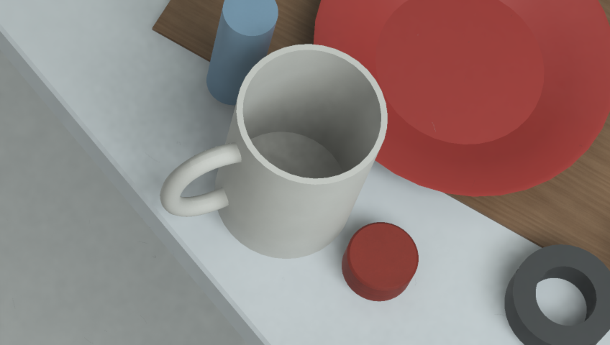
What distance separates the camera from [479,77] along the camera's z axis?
109.9cm

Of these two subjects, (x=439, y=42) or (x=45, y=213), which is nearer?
(x=439, y=42)

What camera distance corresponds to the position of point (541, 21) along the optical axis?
111.3cm

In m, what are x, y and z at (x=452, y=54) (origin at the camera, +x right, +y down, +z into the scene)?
(0.080, -0.064, 1.102)

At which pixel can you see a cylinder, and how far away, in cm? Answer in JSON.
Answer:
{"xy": [380, 261], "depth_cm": 103.7}

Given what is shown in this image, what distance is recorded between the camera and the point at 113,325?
1.92 metres

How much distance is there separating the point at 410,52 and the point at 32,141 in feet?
3.07

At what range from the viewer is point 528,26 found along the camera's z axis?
1.11 meters

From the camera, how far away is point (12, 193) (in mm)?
1955

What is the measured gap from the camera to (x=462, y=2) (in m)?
1.11

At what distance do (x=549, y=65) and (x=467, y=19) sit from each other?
0.167 ft

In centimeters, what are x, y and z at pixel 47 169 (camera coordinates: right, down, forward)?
(-24.8, -0.2, 196.9)

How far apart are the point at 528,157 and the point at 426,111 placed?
5.9 cm

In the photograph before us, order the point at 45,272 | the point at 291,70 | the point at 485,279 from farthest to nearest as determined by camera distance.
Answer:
1. the point at 45,272
2. the point at 485,279
3. the point at 291,70

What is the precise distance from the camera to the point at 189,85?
108.1 centimetres

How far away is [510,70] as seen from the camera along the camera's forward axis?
1.10 metres

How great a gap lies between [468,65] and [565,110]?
5.8 centimetres

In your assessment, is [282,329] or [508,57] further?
[508,57]
